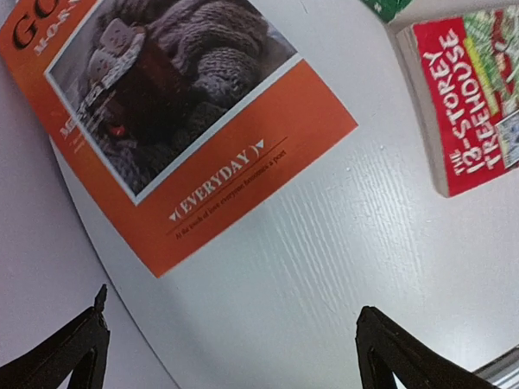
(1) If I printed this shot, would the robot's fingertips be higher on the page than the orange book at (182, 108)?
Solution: No.
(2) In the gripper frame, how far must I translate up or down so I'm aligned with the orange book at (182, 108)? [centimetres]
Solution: Up: 5.0 cm.
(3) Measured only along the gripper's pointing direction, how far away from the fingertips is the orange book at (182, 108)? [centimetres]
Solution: 11.7 cm.
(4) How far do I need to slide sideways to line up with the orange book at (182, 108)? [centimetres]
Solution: Left: 3.3 cm.
